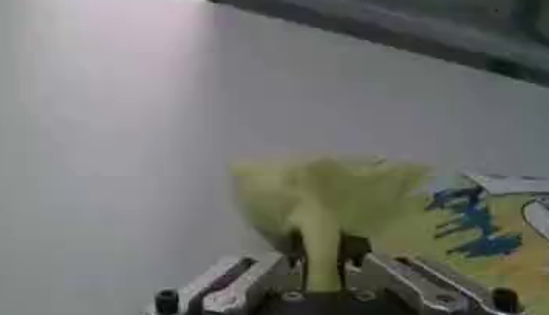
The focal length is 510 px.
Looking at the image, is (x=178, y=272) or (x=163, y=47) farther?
(x=163, y=47)

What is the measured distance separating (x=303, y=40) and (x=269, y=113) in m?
0.207

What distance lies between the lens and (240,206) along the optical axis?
264 millimetres

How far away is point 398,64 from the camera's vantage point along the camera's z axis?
0.571m

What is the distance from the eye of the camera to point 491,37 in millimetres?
1212

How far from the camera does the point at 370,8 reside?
1.141 m

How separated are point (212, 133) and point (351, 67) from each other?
9.55 inches

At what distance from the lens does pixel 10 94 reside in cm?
29.8

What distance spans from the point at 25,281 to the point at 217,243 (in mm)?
79

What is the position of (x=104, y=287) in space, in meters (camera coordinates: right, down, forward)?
(-0.064, 0.049, 0.198)

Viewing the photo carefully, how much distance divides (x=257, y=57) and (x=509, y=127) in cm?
25.2

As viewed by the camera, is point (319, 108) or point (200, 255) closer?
point (200, 255)

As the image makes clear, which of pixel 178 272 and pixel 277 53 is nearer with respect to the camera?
pixel 178 272

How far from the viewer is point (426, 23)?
1162 millimetres

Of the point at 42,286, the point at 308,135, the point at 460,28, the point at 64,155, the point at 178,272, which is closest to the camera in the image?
the point at 42,286

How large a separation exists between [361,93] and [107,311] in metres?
0.322

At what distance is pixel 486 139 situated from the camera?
44.0 centimetres

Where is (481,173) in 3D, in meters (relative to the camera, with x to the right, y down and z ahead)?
(0.154, 0.012, 0.375)

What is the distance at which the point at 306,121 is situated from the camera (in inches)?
14.70

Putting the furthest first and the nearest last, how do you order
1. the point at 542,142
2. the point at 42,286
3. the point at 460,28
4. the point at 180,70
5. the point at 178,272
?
the point at 460,28 → the point at 542,142 → the point at 180,70 → the point at 178,272 → the point at 42,286

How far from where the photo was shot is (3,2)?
0.420 metres

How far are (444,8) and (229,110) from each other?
1.181 metres

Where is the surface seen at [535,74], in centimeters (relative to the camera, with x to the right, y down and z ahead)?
(74.7, -23.7, 141.9)
